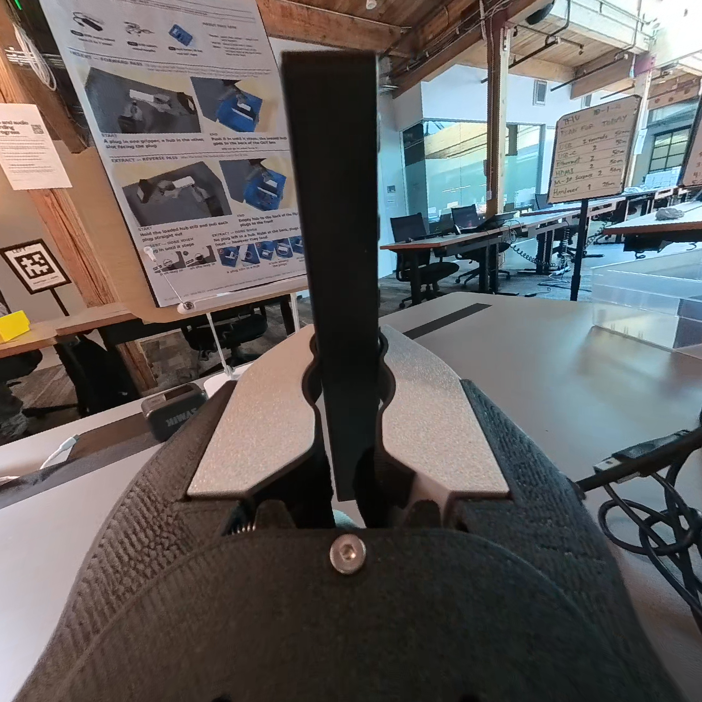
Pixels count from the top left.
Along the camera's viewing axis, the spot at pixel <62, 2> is 0.357m out.
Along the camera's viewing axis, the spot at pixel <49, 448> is 0.424m out.
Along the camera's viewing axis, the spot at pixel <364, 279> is 0.090m out.
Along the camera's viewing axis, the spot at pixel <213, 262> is 0.437m out.
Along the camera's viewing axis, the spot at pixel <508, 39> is 3.588m out.
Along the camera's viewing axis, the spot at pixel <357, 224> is 0.082m out.
